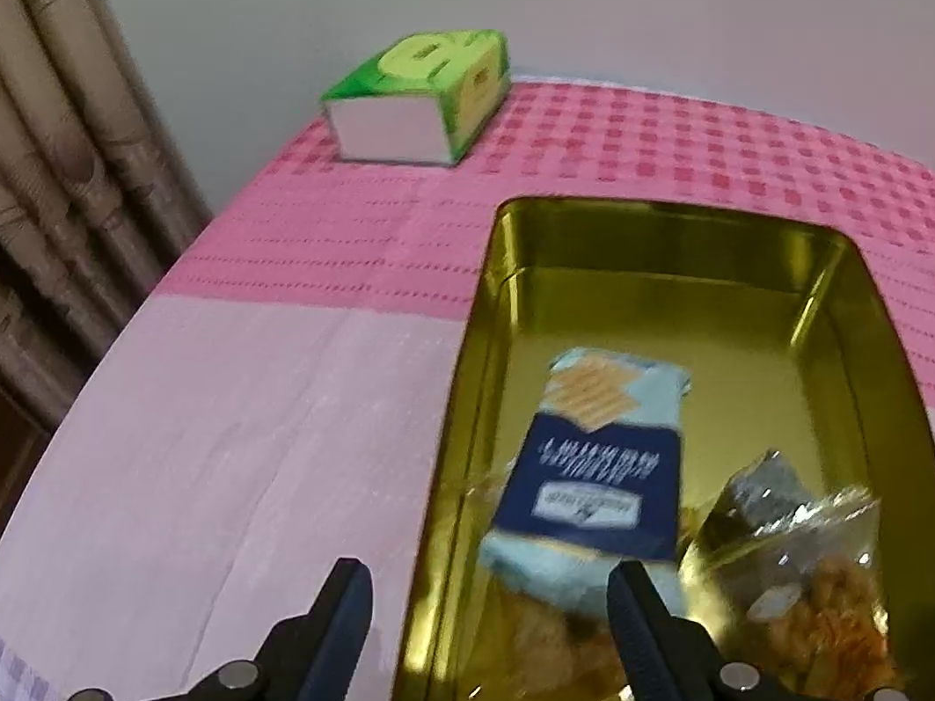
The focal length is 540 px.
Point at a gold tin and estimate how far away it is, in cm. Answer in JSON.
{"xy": [772, 311], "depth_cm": 24.5}
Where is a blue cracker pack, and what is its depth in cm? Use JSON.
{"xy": [596, 475], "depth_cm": 16.4}
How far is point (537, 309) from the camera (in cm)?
25.8
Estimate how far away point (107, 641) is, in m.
0.188
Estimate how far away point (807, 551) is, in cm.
12.6
